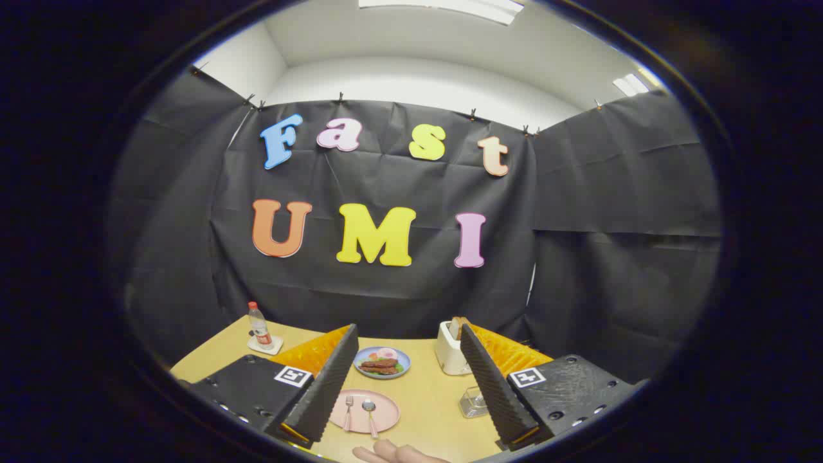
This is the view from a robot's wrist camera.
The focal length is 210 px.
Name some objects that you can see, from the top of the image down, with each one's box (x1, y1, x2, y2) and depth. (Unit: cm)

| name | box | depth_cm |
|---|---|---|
| blue letter | [260, 114, 303, 170] | 79.2 |
| yellow letter | [409, 124, 446, 160] | 94.3 |
| yellow letter | [336, 203, 416, 266] | 92.7 |
| plastic bottle | [248, 301, 274, 350] | 47.1 |
| bread slice | [449, 316, 469, 341] | 66.5 |
| white toaster | [435, 321, 471, 376] | 54.8 |

